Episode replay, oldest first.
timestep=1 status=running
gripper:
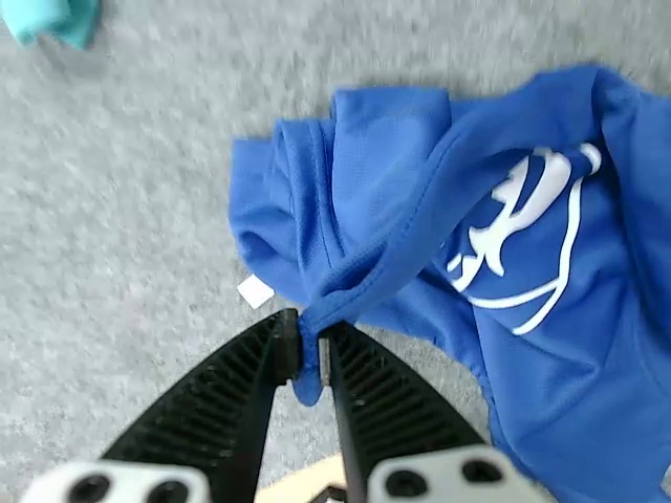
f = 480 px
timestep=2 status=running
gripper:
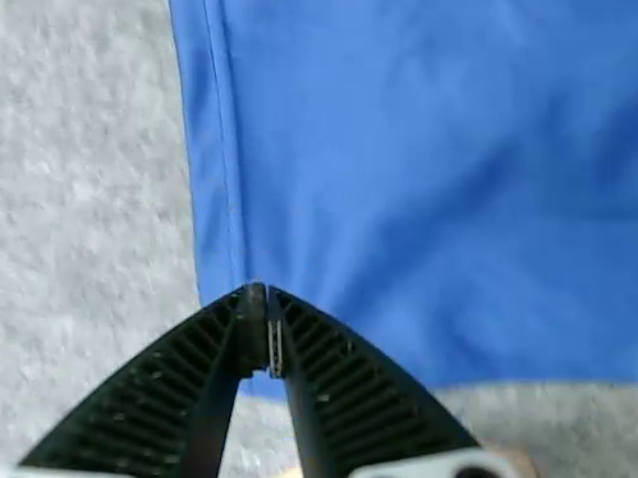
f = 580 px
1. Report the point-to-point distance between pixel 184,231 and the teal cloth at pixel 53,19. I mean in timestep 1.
The teal cloth at pixel 53,19 lies at a distance from pixel 184,231 of about 0.110 meters.
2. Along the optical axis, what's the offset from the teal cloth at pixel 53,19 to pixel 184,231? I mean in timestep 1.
Relative to the teal cloth at pixel 53,19, pixel 184,231 is further back by 0.050 meters.
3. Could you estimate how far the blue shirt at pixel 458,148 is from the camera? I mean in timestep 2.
The image puts the blue shirt at pixel 458,148 at a depth of 0.206 meters.
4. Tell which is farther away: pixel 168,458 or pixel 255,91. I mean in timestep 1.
Comparing pixel 255,91 and pixel 168,458, the more distant object is pixel 255,91.
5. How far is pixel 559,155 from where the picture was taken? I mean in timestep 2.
Pixel 559,155 sits 0.204 meters from the camera.
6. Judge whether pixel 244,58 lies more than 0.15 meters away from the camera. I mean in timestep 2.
Yes.
